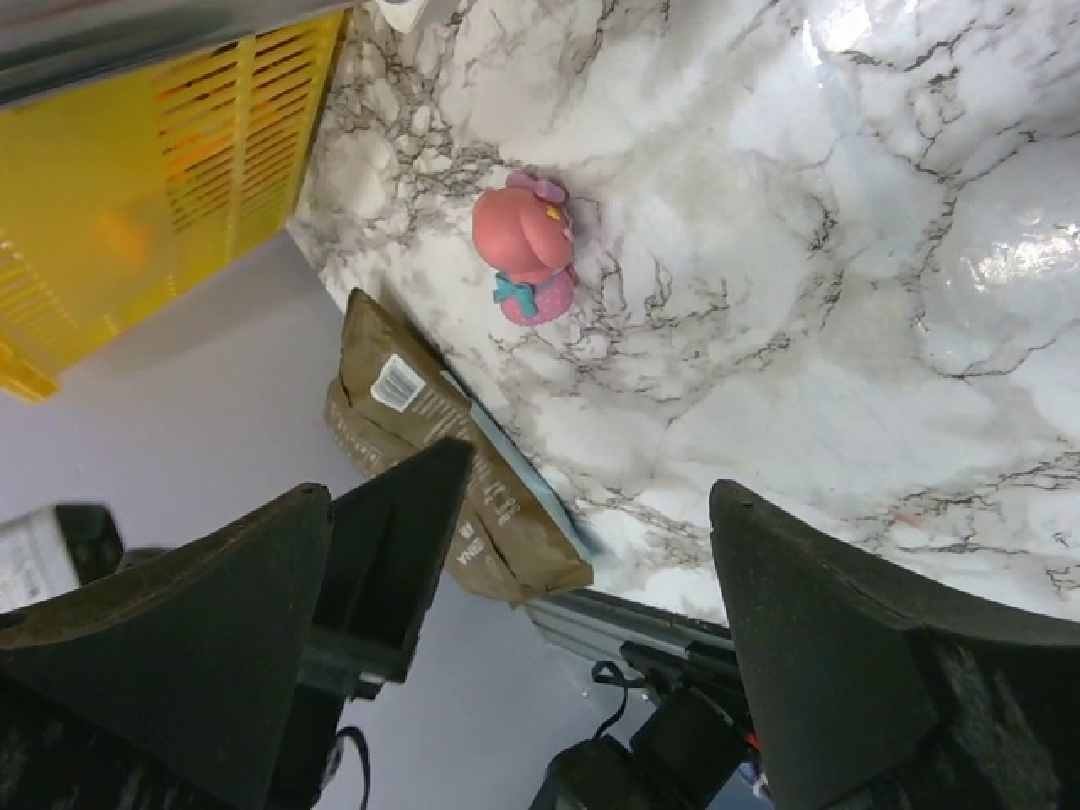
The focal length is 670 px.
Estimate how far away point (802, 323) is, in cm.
23.2
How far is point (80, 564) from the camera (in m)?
0.252
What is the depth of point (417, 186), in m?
0.380
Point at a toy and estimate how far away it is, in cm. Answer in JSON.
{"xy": [523, 237], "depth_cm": 27.3}
